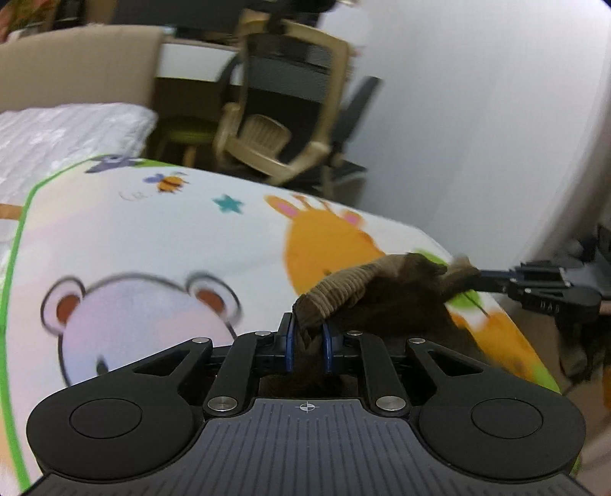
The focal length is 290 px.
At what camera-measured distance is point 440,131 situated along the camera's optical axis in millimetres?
848

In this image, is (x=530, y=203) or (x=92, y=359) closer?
(x=92, y=359)

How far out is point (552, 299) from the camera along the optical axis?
0.576 ft

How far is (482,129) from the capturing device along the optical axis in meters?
0.702

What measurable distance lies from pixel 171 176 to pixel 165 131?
1.053 meters

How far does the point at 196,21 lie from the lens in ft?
3.163

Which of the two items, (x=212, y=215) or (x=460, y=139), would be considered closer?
(x=212, y=215)

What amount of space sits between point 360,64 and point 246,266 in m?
1.305

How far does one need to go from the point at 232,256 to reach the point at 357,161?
3.468 ft

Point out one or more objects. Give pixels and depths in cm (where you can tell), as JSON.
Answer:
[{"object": "cartoon-print bed cover", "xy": [152, 237], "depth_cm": 30.6}, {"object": "dark brown ribbed sweater", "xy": [385, 293]}, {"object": "office chair", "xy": [290, 110], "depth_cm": 84.4}, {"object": "white wall", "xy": [477, 115], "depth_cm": 70.9}]

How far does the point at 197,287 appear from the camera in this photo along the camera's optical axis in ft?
0.918

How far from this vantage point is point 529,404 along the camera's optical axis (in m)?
0.047

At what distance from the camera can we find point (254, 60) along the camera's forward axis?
2.732 feet

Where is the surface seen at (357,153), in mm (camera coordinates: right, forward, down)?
(223, 1242, -458)

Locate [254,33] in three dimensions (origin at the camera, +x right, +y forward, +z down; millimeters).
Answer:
(-179, 718, -720)

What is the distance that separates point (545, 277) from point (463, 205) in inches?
26.84

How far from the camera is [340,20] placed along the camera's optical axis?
109.7cm

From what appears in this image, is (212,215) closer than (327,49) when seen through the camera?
Yes
